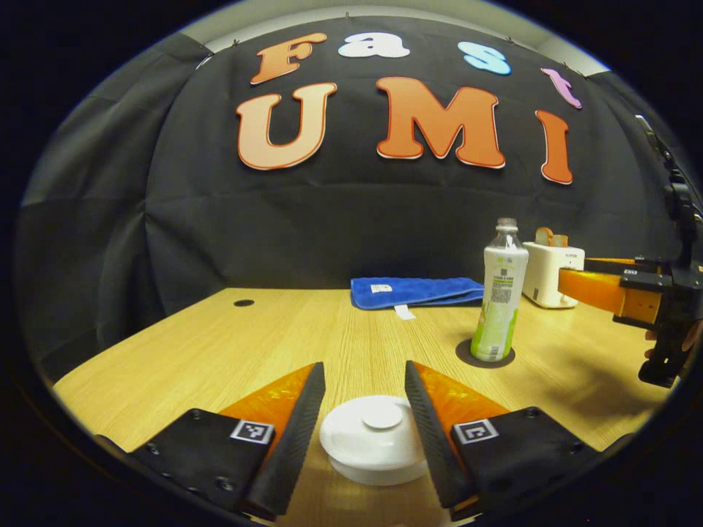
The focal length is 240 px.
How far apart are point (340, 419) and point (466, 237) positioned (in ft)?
1.760

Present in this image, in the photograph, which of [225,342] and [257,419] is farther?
[225,342]

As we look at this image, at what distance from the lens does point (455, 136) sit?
445 millimetres

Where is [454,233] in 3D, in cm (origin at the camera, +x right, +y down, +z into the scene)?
(25.2, -8.4, 53.3)

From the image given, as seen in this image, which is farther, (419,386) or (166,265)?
(166,265)

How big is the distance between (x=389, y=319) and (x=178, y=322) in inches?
17.24

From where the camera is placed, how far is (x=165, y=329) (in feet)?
1.074

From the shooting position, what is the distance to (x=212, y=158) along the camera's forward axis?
0.533 m

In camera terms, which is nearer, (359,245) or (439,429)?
(439,429)

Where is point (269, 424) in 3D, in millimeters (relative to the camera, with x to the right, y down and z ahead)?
(-35, 76, 72)

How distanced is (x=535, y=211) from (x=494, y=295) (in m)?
0.428

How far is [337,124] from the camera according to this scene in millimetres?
491

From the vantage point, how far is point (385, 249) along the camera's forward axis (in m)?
0.574

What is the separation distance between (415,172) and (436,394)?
528mm

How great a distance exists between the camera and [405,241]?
56.0cm

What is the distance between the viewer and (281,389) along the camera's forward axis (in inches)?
4.13

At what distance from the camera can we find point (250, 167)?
0.545m

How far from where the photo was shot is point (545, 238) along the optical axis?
0.404m

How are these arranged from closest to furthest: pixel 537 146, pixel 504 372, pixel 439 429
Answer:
pixel 439 429 < pixel 504 372 < pixel 537 146

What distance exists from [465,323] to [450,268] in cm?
21.3

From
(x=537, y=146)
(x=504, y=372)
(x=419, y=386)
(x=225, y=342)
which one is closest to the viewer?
(x=419, y=386)

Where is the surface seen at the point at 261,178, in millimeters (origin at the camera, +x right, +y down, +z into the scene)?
(-240, -253, 551)

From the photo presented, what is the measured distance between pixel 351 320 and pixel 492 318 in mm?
272
